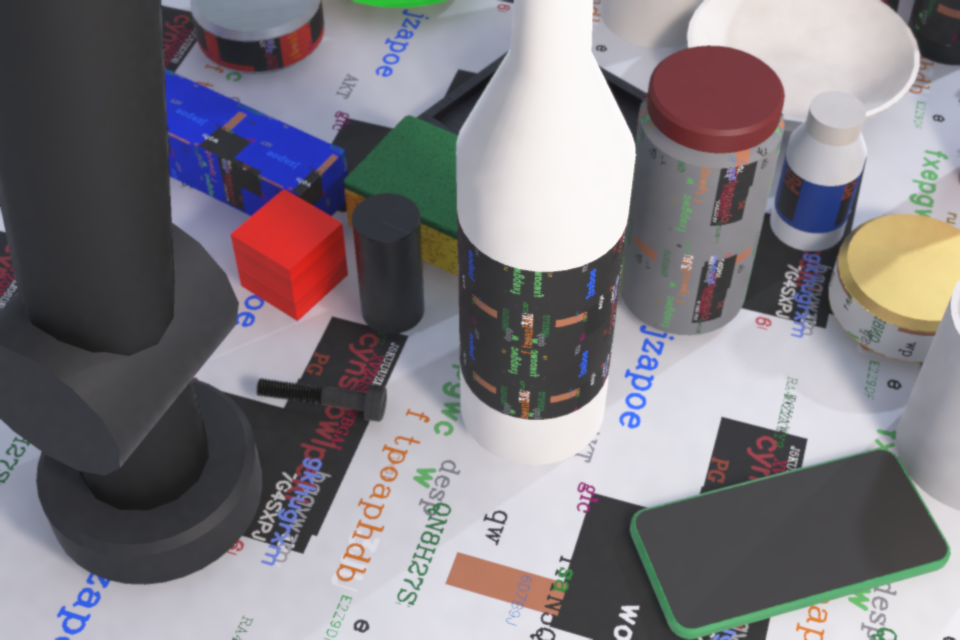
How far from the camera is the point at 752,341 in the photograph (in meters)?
0.751

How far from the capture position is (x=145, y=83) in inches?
17.44

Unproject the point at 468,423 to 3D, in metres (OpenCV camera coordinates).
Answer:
(-0.006, 0.054, 0.707)

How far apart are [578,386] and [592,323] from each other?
45 millimetres

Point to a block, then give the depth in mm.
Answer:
(290,254), 733 mm

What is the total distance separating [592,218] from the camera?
0.565 meters

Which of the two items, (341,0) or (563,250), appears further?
(341,0)

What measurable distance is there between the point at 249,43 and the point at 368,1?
9.1 centimetres

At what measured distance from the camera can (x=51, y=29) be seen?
0.401 m

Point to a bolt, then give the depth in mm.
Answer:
(328, 396), 710 mm

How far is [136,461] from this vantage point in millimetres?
611

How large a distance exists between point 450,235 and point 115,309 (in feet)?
0.869

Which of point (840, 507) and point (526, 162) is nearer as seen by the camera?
point (526, 162)

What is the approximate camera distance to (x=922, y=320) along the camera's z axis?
716 millimetres

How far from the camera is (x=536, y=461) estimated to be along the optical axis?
27.46 inches

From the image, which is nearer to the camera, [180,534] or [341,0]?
[180,534]

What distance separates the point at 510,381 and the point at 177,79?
31.9cm

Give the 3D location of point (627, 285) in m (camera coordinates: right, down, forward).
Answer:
(0.081, -0.019, 0.748)

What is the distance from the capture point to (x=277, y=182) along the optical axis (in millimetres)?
772
